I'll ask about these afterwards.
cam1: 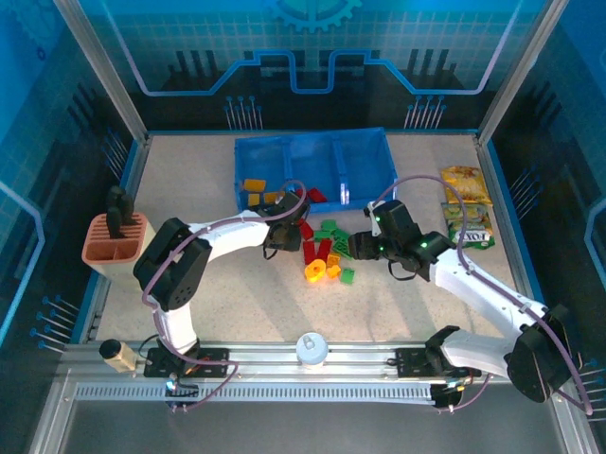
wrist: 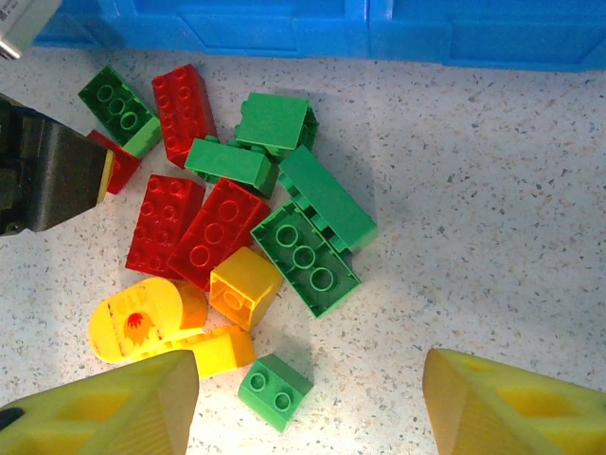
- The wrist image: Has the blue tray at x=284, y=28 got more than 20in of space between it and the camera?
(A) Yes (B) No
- (B)
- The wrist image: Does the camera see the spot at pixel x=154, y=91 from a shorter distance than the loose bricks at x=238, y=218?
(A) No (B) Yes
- (A)
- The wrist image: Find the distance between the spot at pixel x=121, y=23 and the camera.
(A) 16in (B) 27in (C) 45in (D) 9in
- (D)
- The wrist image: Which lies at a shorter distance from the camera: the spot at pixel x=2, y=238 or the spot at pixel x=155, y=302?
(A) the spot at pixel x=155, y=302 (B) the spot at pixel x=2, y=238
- (A)
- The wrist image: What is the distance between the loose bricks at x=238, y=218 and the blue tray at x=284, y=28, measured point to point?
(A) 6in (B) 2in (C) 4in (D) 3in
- (C)
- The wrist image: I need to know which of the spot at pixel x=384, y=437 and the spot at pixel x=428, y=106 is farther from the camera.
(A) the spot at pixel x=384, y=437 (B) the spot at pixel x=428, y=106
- (B)
